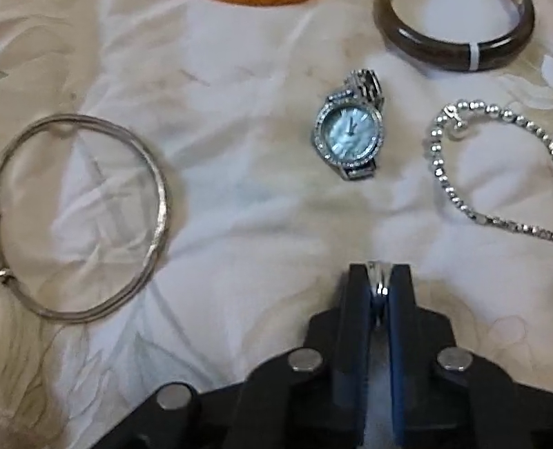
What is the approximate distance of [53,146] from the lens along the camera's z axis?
0.137 m

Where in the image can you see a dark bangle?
(455, 49)

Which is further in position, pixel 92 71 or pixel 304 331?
pixel 92 71

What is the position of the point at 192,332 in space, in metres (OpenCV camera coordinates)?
(-0.025, 0.030, 0.116)

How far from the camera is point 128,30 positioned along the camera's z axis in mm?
154

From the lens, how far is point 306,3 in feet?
0.540

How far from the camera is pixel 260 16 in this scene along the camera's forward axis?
159 mm

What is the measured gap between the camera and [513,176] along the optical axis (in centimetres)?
13.0

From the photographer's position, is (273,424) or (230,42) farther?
(230,42)

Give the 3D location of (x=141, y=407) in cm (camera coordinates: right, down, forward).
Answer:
(-2.7, 3.5, 7.4)

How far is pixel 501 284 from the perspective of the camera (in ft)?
0.380

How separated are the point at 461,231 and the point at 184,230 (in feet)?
0.285

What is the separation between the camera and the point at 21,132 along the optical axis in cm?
13.3

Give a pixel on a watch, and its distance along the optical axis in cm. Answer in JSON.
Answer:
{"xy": [352, 131], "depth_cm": 13.6}

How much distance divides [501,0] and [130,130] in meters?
0.174

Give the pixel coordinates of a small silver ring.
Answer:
(382, 284)

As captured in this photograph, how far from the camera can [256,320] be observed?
0.116 meters

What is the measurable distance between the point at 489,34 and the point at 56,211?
18.7cm

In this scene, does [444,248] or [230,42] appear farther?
[230,42]

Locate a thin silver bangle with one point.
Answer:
(159, 195)
